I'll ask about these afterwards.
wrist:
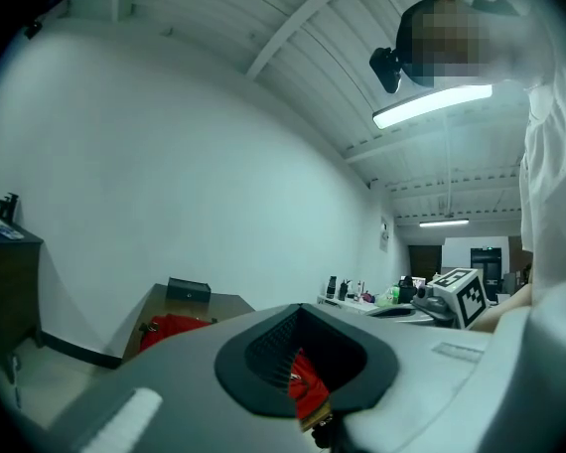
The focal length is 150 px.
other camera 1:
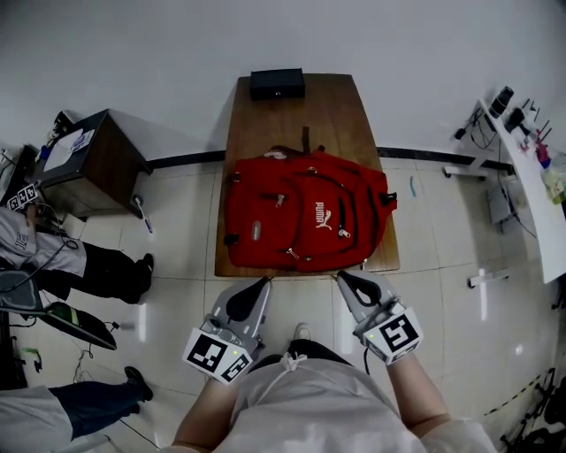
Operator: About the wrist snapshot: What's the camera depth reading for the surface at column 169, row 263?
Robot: about 0.8 m
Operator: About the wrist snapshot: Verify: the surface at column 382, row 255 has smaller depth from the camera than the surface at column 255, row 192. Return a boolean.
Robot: false
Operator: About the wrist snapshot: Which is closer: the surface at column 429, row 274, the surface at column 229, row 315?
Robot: the surface at column 229, row 315
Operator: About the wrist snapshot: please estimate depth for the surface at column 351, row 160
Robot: about 2.0 m
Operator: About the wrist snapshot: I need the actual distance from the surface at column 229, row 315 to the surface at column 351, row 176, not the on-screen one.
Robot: about 2.3 m
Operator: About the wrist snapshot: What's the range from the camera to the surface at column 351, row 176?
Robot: about 2.1 m
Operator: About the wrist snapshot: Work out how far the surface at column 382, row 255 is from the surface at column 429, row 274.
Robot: about 3.8 m
